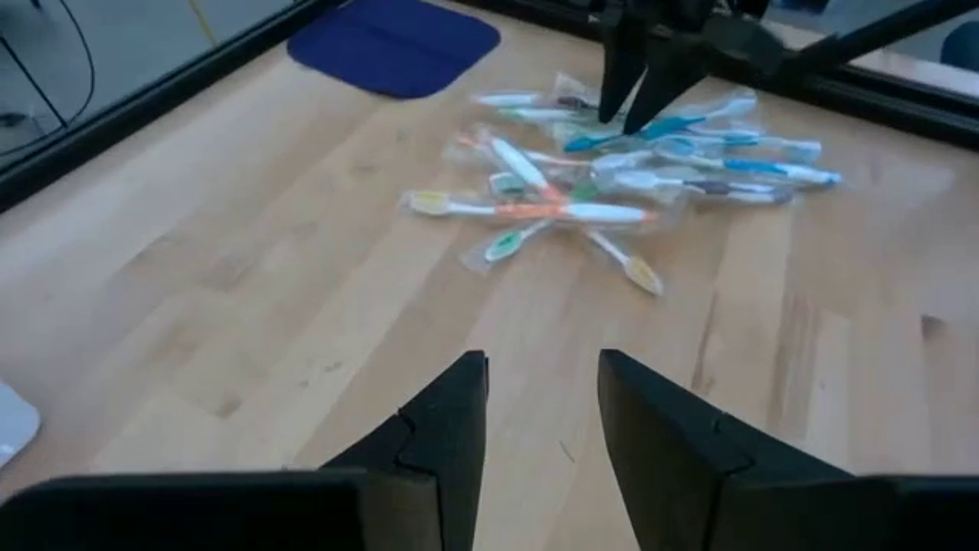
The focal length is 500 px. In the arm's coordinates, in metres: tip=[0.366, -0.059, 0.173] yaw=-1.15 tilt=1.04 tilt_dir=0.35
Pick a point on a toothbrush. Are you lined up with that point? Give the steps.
Toothbrush: pixel (637, 270)
Spot straight below the gripper: (472, 543)
Error right in the image ~ 0.112 m
Error up in the image ~ 0.179 m
Image right, in the arm's axes = (cos(yaw), sin(yaw)) = (cos(-1.15), sin(-1.15)) = (0.408, -0.913)
Image up, in the arm's axes = (-sin(yaw), cos(yaw)) = (0.913, 0.408)
Move = error right * image right + error up * image up = 0.112 * (0.408, -0.913) + 0.179 * (0.913, 0.408) = (0.209, -0.029) m
New position = tip + move = (0.366, -0.059) + (0.209, -0.029) = (0.575, -0.088) m
Distance to move = sqrt(0.209**2 + (-0.029)**2) = 0.211 m
Lined up (within 0.02 m)? 0.211 >= 0.02, so no
